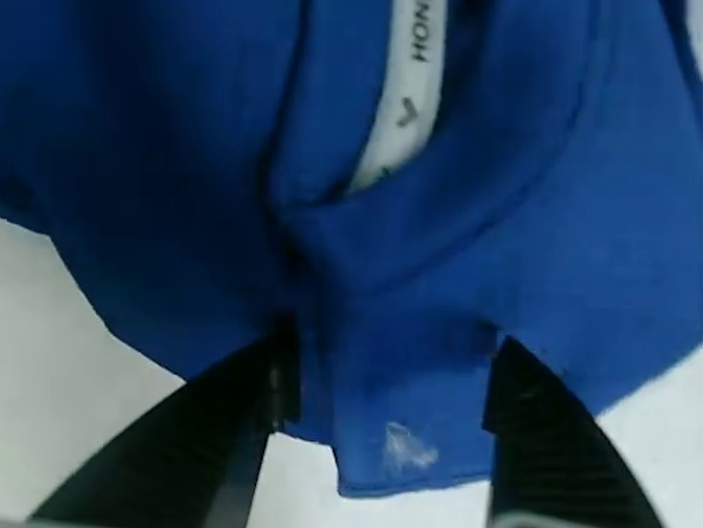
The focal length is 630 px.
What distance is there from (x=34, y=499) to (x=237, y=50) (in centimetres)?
15.0

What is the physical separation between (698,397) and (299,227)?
123 millimetres

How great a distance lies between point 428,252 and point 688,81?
63 millimetres

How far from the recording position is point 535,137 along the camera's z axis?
0.126 metres

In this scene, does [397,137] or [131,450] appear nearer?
[131,450]

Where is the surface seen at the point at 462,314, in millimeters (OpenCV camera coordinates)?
(25, 11, 140)

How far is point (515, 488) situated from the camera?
0.089m

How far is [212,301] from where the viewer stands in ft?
0.482

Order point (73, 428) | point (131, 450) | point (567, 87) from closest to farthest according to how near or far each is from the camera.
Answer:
1. point (131, 450)
2. point (567, 87)
3. point (73, 428)

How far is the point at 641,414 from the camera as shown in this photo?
0.178 meters

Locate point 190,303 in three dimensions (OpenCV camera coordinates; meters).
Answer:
(-0.038, 0.009, 0.147)

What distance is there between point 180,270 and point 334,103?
5.3cm

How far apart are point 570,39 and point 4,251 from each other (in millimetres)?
140

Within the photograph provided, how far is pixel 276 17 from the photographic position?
4.88 inches

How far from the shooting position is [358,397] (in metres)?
0.146

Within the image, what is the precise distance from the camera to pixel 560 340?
0.485ft

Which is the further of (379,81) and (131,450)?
(379,81)

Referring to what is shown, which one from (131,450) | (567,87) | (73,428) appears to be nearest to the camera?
(131,450)

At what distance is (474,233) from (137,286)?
7.8 centimetres

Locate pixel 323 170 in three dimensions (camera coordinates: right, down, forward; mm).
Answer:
(-6, -20, 132)

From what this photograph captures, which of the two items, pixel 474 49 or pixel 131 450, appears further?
pixel 474 49

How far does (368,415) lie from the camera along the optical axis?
149 mm

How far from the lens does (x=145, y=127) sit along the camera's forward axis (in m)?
0.134
